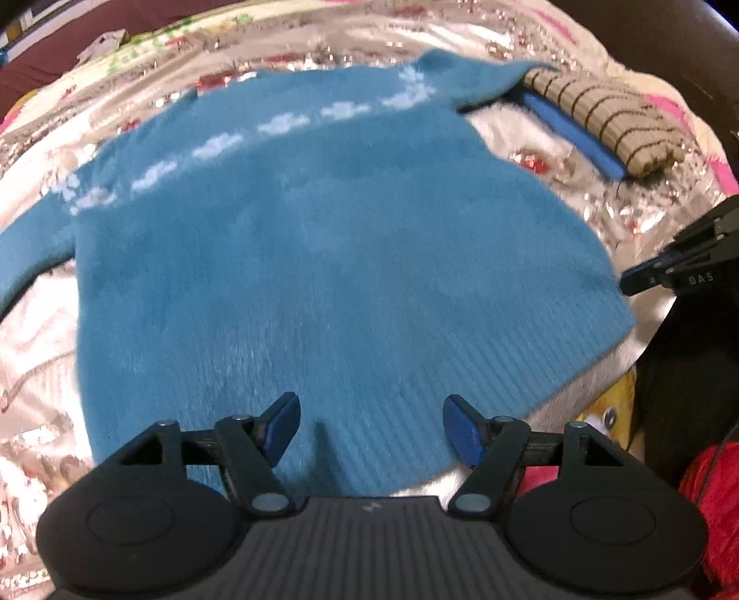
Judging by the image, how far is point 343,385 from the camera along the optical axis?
0.19 metres

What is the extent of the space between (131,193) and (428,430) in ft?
1.11

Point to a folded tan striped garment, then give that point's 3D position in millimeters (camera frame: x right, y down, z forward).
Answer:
[601, 123], at (291, -252, 313)

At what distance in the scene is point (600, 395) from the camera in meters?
0.22

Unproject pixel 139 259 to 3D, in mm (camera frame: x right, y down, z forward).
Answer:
(-182, -48, 224)

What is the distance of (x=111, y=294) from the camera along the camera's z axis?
206 millimetres

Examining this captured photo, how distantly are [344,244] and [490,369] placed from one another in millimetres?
125

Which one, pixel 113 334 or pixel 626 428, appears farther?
pixel 626 428

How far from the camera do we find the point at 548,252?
0.25 metres

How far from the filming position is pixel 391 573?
43 millimetres

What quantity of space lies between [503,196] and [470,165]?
0.05 metres

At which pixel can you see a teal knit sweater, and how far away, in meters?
(324, 259), 0.223 meters

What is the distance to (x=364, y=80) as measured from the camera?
1.277 ft

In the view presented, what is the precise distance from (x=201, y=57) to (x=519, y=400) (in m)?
0.79

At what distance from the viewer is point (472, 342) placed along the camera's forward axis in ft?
0.68

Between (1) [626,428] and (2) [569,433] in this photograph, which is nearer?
(2) [569,433]

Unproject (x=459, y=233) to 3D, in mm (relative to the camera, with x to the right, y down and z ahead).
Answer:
(64, -65, 244)

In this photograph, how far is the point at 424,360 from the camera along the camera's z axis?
0.20 meters
